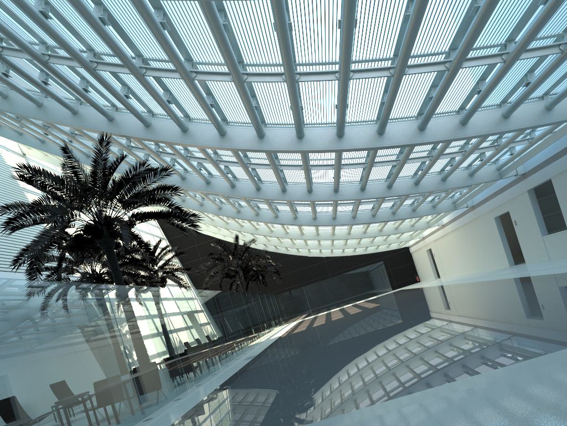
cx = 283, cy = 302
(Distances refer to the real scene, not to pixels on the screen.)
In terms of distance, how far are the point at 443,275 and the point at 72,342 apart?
2927 centimetres

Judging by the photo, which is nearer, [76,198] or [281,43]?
[281,43]

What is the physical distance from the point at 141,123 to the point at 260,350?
377 inches

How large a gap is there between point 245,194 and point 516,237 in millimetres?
20012

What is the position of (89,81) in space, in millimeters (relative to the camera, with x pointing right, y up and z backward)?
(-4297, 4903, -10720)

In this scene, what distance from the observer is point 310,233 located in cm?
2982

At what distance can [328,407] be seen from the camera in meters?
5.38

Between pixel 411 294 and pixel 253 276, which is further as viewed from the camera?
pixel 253 276

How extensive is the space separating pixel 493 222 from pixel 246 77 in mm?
16021

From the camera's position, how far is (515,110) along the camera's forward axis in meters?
10.7

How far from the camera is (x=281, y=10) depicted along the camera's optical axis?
21.2 feet

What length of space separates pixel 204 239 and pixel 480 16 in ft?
124

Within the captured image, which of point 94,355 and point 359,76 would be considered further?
point 359,76

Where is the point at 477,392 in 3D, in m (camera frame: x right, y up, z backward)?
(1.61, -0.74, -4.03)

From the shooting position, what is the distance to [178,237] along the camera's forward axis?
43.6 meters

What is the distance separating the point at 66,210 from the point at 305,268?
32.2m

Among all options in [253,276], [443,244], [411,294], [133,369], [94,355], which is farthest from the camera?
[253,276]

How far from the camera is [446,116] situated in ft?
37.4

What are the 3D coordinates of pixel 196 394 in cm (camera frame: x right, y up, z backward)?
(-192, -200, -1062)

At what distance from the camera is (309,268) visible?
140 ft

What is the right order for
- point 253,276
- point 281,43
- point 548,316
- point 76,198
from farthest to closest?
point 253,276, point 76,198, point 281,43, point 548,316

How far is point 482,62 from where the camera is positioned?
8405mm

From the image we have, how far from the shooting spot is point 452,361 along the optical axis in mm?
5737
